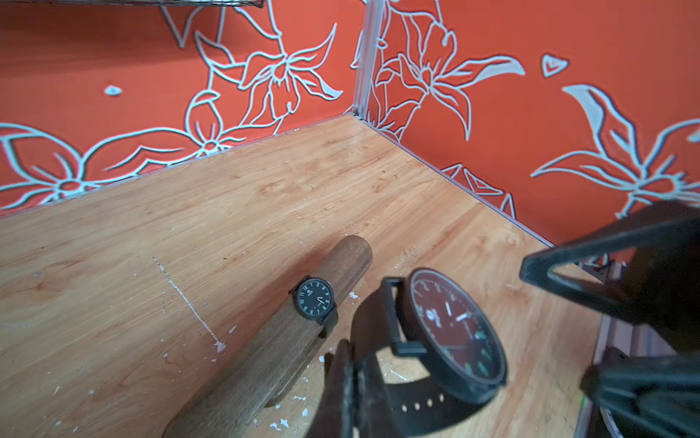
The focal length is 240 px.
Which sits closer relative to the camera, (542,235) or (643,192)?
(643,192)

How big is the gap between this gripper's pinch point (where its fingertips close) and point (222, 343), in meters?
0.235

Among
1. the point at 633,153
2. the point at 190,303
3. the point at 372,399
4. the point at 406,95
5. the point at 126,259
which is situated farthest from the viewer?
the point at 406,95

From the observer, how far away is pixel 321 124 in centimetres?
57.8

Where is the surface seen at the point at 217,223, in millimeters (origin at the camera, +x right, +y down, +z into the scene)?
(-205, 16, 367)

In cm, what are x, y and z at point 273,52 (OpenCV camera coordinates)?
(-16.8, -31.3, 51.4)

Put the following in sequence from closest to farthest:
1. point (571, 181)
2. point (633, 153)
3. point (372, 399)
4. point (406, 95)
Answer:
point (372, 399) < point (633, 153) < point (571, 181) < point (406, 95)

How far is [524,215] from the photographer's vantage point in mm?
510

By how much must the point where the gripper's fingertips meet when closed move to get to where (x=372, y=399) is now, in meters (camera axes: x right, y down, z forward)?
(0.005, -0.003, -0.030)

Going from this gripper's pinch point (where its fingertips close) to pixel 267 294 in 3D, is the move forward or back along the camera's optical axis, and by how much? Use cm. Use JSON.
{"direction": "forward", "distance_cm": 21.1}

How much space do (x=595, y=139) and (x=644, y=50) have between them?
4.59 inches

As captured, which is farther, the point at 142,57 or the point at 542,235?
the point at 542,235

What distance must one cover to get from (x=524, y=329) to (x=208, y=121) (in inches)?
25.13

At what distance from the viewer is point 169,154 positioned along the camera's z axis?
0.479m

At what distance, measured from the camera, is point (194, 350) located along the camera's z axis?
25.9cm

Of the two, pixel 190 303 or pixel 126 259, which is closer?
pixel 190 303

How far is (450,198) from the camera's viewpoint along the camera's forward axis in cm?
47.7

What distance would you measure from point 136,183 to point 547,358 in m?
0.628

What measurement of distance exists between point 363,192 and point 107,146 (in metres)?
0.444

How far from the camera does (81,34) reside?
1.100 feet

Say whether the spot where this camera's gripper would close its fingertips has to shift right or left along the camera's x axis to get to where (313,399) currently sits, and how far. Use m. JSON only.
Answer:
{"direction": "left", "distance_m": 0.039}

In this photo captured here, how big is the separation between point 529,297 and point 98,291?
56.5 centimetres

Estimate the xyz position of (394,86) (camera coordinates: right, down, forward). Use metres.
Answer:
(0.105, -0.304, 0.637)

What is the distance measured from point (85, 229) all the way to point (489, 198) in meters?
0.705

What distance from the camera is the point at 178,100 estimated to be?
1.475 feet

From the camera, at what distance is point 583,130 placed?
1.326ft

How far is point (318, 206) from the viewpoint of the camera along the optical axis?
0.424 meters
